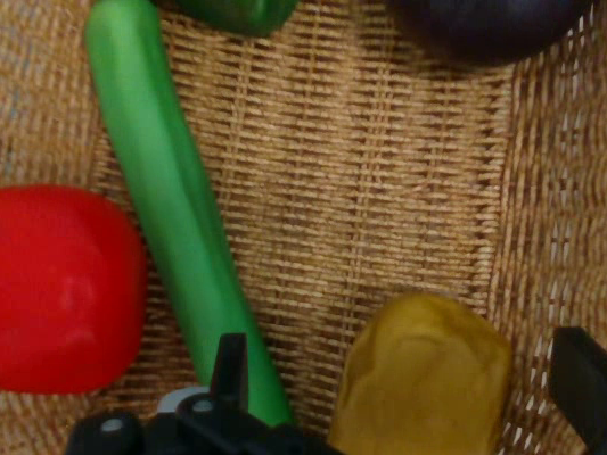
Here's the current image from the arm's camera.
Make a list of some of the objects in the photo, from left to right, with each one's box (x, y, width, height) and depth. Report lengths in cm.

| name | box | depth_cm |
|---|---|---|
| green pepper | [85, 0, 208, 425] | 26.8 |
| purple eggplant | [387, 0, 205, 64] | 24.1 |

